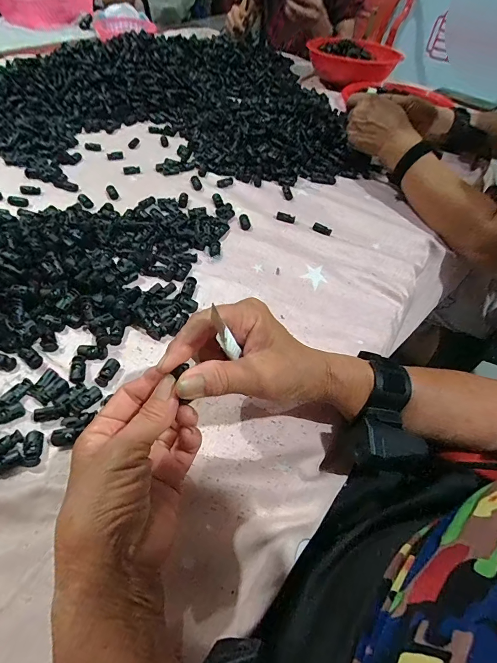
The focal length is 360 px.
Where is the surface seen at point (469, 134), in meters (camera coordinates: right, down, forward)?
(0.401, -0.356, 0.688)

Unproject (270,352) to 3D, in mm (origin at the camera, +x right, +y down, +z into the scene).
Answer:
(16, 16, 262)

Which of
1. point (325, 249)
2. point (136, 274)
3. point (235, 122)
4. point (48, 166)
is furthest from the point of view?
point (235, 122)

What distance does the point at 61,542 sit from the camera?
0.584 ft

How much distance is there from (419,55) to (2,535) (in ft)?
7.459

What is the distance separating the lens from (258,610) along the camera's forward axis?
23.4cm

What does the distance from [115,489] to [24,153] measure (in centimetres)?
61.3

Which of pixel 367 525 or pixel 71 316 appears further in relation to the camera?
pixel 71 316

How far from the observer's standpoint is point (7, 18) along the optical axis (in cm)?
109.1

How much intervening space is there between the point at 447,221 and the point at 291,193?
0.746 ft

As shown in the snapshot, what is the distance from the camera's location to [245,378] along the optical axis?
0.246 meters

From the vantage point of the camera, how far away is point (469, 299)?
0.609m

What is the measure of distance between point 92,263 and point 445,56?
208.4 cm

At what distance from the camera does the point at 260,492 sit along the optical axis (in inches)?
10.88

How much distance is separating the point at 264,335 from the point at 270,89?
805 millimetres

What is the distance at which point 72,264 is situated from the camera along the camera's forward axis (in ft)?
1.333

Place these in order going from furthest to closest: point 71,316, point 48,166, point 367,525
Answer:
point 48,166
point 71,316
point 367,525

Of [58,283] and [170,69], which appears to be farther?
[170,69]

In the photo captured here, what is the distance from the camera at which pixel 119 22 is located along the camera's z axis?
3.275 ft

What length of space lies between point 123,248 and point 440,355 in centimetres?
59.1

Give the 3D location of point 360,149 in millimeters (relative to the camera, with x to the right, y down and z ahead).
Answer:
(185, -298, 617)

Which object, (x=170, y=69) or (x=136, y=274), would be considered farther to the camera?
(x=170, y=69)

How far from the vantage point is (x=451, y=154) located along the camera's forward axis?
27.15 inches
